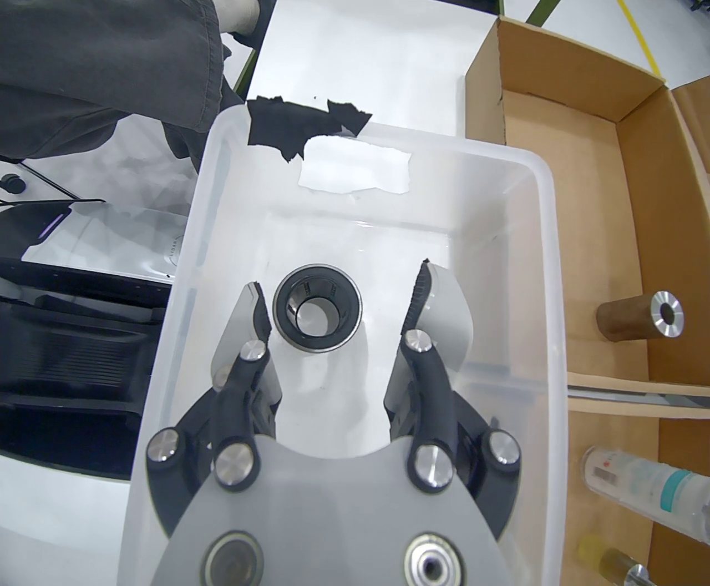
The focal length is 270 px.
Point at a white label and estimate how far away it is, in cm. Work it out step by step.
Position in the image: (355, 170)
Opposite edges: (302, 162), (408, 169)
Apparent size = sqrt((408 - 302)^2 + (169 - 162)^2) = 106 px
Real size: about 7.1 cm
Distance = focal length * real size / apparent size = 270 * 7.1 / 106 = 18.1 cm
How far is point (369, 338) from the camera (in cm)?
22.0
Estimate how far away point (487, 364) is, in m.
0.176
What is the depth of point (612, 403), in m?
0.156
